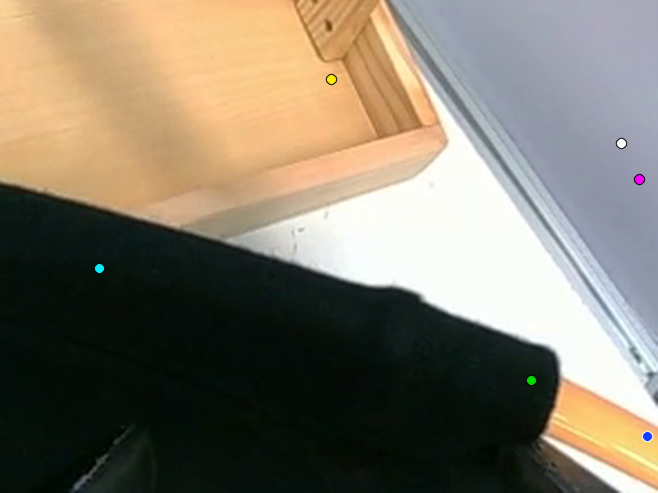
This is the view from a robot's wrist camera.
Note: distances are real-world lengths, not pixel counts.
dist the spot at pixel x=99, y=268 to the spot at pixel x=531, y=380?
6.8 cm
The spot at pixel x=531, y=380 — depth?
13.4 cm
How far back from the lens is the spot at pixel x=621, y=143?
63.4 cm
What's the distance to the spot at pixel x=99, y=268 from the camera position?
13.2 cm
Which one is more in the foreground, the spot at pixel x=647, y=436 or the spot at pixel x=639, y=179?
The spot at pixel x=647, y=436
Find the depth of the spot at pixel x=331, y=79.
60.3 cm
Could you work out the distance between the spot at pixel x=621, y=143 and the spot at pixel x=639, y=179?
2.9 cm
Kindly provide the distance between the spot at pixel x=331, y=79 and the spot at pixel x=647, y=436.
48.3 cm
